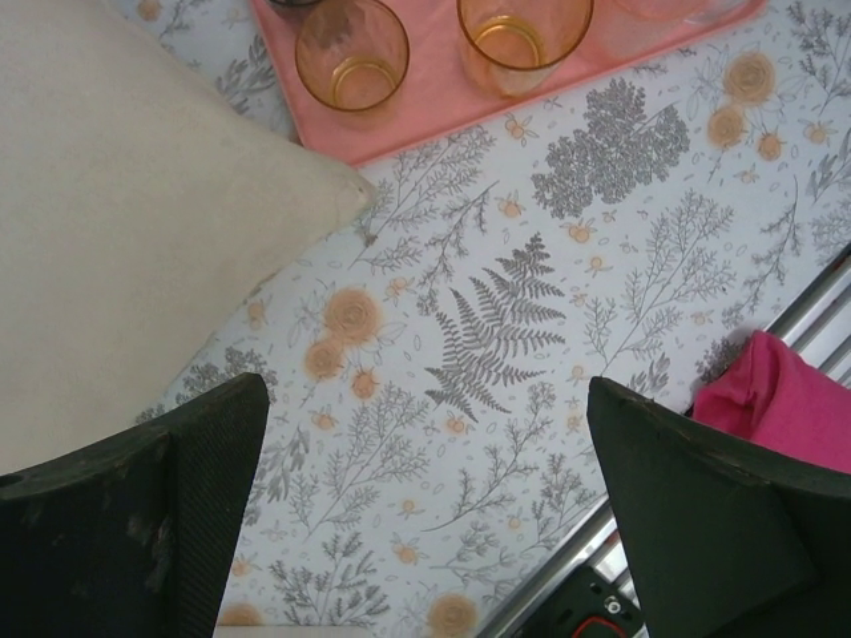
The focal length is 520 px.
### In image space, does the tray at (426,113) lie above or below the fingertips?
In the photo, the tray at (426,113) is above the fingertips.

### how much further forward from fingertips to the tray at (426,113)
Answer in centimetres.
I'd say 30.4 cm.

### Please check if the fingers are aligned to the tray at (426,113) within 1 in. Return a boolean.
false

